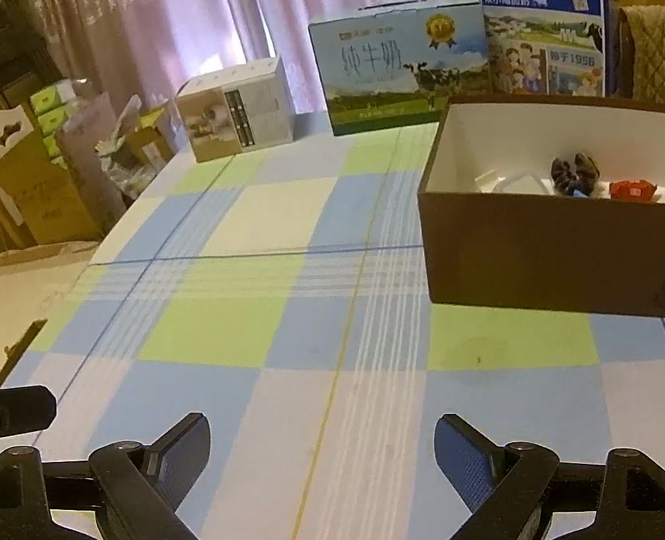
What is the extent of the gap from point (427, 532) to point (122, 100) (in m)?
2.03

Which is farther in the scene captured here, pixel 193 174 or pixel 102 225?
pixel 102 225

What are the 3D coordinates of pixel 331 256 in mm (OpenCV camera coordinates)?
(-1, -15, 539)

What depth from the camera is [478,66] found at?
70.5cm

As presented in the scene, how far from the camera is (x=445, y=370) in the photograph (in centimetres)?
38.1

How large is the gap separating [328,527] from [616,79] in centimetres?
74.8

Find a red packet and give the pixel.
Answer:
(633, 190)

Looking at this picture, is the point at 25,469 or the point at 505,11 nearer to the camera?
the point at 25,469

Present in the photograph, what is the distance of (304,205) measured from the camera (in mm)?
641

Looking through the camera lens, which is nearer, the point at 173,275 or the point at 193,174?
the point at 173,275

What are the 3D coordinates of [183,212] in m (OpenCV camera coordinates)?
(-0.227, -0.091, 0.705)

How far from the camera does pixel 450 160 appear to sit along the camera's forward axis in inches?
20.47

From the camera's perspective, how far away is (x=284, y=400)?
39.0 centimetres

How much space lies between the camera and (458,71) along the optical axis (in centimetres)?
71.4

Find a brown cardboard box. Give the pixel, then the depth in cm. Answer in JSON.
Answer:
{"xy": [606, 262], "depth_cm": 35.3}

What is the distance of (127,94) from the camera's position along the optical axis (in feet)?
5.93

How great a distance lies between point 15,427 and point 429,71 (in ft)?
2.42

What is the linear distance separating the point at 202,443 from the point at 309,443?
0.25 m

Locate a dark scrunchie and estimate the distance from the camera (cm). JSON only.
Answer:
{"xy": [574, 167], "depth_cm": 54.6}

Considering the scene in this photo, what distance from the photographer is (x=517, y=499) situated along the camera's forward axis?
70 mm
